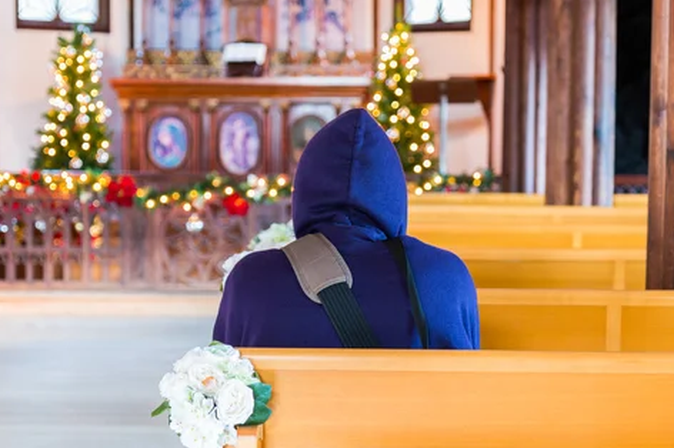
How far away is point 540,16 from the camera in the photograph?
480 inches

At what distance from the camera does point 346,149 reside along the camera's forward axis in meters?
2.58

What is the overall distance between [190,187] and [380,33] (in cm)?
771

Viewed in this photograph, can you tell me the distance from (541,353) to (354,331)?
0.42 meters

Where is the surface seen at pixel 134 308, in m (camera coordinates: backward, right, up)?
(-8.98, -1.54, -0.65)

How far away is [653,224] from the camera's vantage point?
469cm

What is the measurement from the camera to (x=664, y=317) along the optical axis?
11.9 ft

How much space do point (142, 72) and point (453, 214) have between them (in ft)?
32.7

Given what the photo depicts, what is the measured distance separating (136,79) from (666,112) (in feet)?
38.5

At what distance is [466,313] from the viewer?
8.62ft

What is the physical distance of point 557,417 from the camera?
230 cm

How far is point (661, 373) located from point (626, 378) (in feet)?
0.22

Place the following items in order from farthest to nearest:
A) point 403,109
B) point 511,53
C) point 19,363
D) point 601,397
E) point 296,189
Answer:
point 403,109 > point 511,53 > point 19,363 > point 296,189 > point 601,397

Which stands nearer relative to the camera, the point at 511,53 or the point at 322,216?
the point at 322,216

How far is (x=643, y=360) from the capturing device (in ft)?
7.42

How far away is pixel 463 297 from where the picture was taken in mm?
2603

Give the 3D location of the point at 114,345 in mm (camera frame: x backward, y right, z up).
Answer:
(-7513, -1416, -779)

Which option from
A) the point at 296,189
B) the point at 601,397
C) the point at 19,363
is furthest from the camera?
the point at 19,363

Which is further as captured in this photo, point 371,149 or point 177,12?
point 177,12

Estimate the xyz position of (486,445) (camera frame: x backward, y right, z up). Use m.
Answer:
(-2.30, 0.29, -0.43)

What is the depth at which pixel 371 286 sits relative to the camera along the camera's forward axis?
8.26ft

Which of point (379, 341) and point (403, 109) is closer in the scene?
point (379, 341)

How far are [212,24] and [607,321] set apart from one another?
1447 cm
